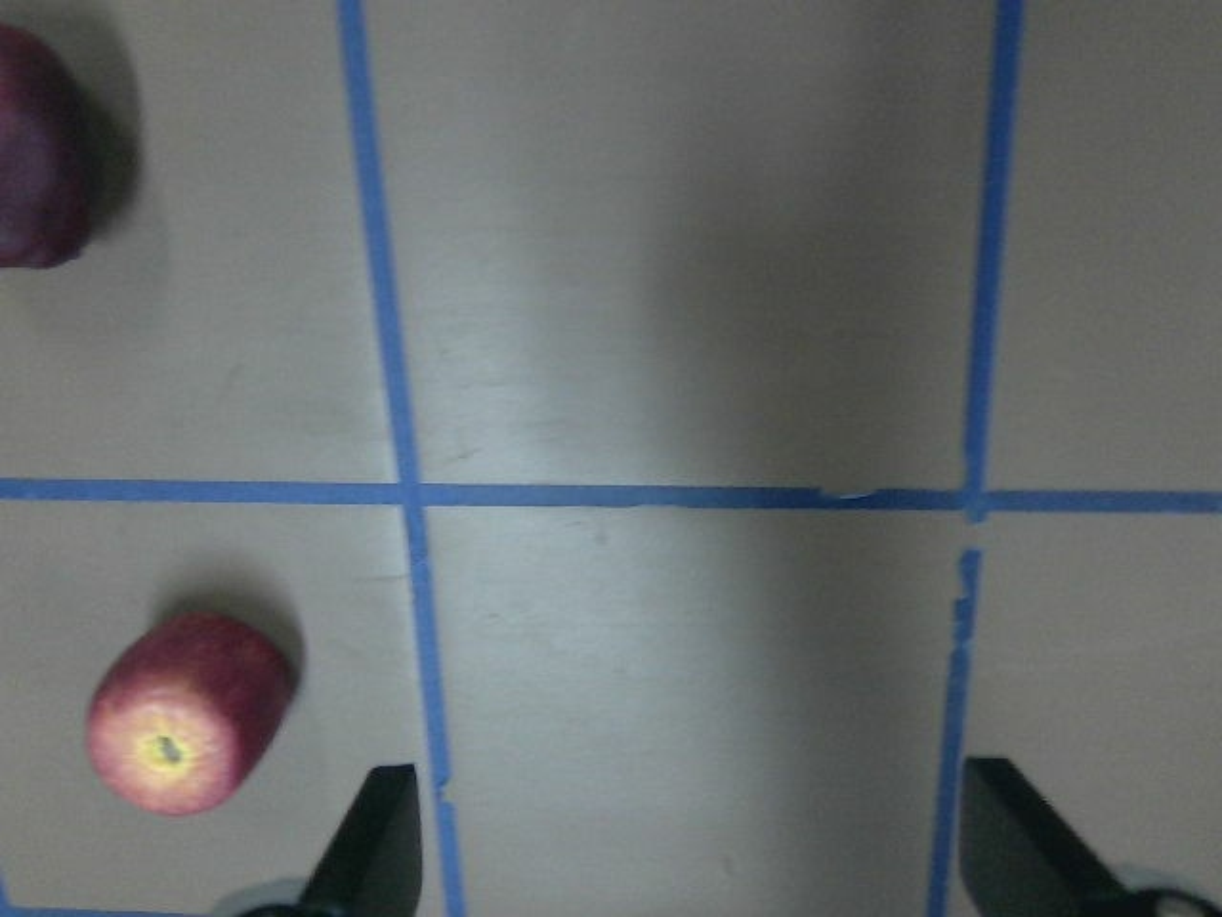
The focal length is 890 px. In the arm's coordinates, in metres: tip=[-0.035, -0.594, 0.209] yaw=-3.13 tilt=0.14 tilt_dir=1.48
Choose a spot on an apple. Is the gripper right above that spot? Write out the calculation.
Apple: pixel (188, 707)
Spot straight below the gripper: (655, 467)
Offset right in the picture ≈ -0.189 m
Offset up in the picture ≈ -0.085 m
Picture right, in the arm's axes = (cos(yaw), sin(yaw)) = (cos(-3.13), sin(-3.13)) = (-1.000, -0.012)
Picture up, in the arm's axes = (-sin(yaw), cos(yaw)) = (0.012, -1.000)
Move = offset right · picture right + offset up · picture up = -0.189 · (-1.000, -0.012) + (-0.085) · (0.012, -1.000) = (0.188, 0.087) m
New position = tip + move = (-0.035, -0.594) + (0.188, 0.087) = (0.153, -0.507) m
Distance to move = √(0.188² + 0.087²) = 0.207 m
Lined up (within 0.02 m)? 0.207 ≥ 0.02, so no
